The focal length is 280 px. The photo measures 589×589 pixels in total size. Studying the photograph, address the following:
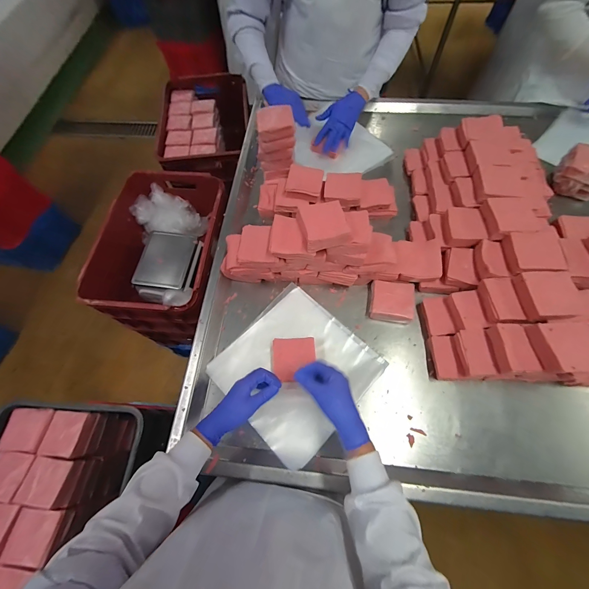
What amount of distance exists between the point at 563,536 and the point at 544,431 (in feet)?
3.530

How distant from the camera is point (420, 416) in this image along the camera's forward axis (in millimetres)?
565

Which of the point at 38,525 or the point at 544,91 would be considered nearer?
the point at 38,525

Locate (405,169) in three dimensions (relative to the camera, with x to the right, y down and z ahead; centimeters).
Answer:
(33.3, -37.5, 83.6)

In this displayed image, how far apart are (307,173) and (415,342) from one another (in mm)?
500

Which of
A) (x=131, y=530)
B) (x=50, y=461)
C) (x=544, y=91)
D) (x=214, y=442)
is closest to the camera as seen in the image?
(x=131, y=530)

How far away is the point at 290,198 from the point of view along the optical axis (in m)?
0.737

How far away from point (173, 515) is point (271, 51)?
1.186 meters

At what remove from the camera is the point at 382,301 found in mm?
625

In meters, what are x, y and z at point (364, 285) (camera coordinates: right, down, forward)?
(0.172, -0.023, 0.687)

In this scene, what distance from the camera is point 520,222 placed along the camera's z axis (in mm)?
598

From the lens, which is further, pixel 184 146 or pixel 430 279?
pixel 184 146

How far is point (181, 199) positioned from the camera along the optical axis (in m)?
1.045

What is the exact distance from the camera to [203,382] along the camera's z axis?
1.996ft

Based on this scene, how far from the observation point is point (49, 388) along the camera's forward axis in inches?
58.47

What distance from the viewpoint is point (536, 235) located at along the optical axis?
584mm

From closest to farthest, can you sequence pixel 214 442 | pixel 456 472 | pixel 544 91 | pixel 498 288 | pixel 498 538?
1. pixel 214 442
2. pixel 456 472
3. pixel 498 288
4. pixel 544 91
5. pixel 498 538

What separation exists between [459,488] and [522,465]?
141 mm

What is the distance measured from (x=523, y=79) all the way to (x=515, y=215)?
2.397ft

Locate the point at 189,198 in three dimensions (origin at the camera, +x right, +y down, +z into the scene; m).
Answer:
(-0.407, -0.371, 1.071)

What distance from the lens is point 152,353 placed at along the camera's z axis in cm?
154.8

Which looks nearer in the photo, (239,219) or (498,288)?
(498,288)

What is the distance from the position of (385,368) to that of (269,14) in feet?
3.383
